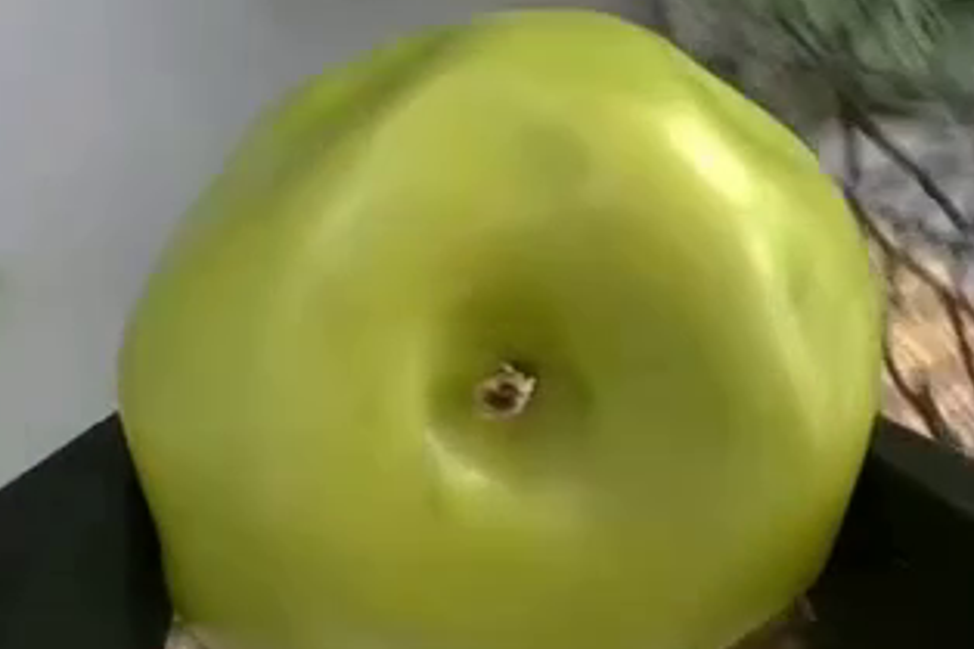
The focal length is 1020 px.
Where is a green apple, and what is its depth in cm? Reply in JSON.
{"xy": [507, 330], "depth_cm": 7.9}
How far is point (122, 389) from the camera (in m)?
0.09
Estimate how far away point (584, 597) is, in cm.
7.8
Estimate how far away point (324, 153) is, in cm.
8.0
